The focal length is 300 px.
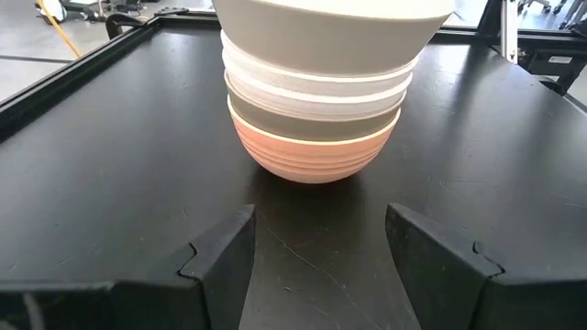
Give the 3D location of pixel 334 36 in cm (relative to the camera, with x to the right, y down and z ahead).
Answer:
(1.9, -6.6, 14.9)

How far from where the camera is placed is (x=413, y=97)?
0.442 m

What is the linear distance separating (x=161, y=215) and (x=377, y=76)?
0.679 feet

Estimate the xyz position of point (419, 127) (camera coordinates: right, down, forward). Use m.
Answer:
(0.158, -0.051, 0.377)

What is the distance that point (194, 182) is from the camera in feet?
0.948

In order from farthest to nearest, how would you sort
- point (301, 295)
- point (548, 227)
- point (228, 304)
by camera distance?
point (548, 227) → point (301, 295) → point (228, 304)

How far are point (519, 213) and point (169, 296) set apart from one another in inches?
12.57

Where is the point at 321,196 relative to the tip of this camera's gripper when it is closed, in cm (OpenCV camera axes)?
(1.4, 0.8, 17.1)

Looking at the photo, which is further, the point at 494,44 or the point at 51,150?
the point at 494,44

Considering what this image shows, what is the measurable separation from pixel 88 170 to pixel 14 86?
3116 mm

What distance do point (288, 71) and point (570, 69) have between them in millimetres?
844

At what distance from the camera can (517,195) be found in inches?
11.32

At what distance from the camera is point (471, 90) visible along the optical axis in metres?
0.468

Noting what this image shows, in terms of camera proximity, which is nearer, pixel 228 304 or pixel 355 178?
pixel 228 304

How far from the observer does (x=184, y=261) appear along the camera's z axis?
0.212 feet

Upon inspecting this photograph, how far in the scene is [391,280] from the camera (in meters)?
0.216

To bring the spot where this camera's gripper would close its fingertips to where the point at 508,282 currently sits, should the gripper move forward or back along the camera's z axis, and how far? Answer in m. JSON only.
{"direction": "back", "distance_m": 0.055}

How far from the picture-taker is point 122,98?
41.4 centimetres

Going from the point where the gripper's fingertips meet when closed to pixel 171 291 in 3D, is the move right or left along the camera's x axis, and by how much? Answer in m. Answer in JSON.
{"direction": "left", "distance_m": 0.030}

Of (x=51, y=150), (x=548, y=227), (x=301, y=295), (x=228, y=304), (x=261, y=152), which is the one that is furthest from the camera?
(x=51, y=150)

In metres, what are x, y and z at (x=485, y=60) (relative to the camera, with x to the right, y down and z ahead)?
(0.374, -0.212, 0.578)

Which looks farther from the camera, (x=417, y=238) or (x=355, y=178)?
(x=355, y=178)

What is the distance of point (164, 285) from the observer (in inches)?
1.80

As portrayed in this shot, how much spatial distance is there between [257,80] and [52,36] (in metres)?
4.532

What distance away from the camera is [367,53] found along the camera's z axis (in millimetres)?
160

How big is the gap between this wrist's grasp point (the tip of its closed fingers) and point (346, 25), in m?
0.096

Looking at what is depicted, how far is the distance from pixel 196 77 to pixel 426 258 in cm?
47.2
